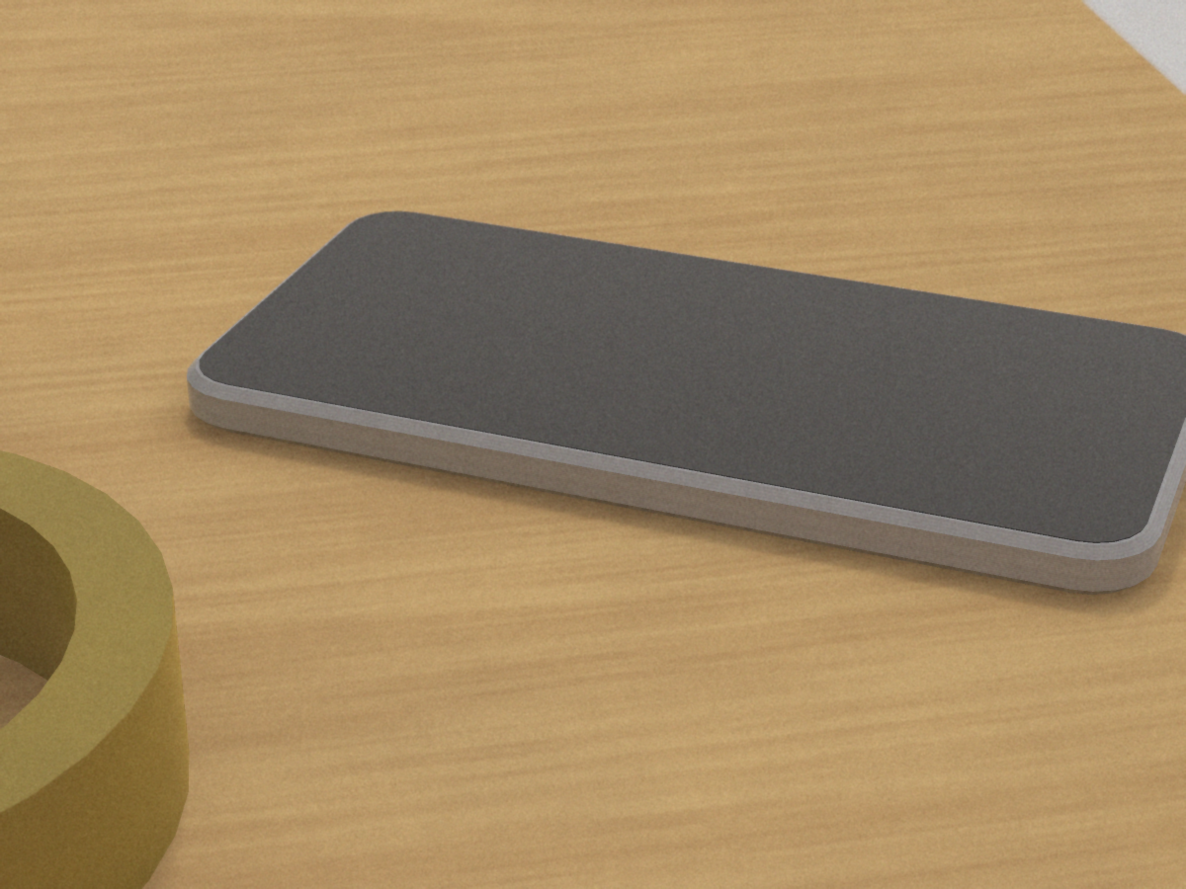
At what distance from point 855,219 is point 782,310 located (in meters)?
0.058

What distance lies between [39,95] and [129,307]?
0.105m

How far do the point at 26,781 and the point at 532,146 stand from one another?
24.2cm

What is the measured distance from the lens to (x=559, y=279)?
1.351ft

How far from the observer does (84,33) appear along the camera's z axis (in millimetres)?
540

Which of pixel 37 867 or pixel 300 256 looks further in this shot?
pixel 300 256

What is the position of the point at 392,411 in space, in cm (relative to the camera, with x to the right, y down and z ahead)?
(-3.0, -0.5, 37.2)

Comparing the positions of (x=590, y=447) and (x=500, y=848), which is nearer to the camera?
(x=500, y=848)

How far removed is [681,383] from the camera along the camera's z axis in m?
0.379

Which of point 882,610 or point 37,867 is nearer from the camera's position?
point 37,867

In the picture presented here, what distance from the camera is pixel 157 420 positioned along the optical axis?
0.387m

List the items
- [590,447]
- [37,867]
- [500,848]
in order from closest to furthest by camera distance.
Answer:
1. [37,867]
2. [500,848]
3. [590,447]

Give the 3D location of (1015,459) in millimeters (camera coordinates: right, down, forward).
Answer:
(61, 2, 358)

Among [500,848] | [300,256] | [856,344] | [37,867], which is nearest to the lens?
[37,867]

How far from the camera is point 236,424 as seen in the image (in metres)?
0.380

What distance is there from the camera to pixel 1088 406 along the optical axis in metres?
0.372

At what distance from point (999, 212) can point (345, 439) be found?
14.4cm

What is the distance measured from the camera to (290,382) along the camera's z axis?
38.0cm

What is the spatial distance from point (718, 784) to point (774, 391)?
8.8 centimetres

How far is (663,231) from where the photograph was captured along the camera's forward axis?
17.65 inches

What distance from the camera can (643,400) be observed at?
374 millimetres

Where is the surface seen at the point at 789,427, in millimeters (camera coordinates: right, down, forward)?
(29, -3, 367)
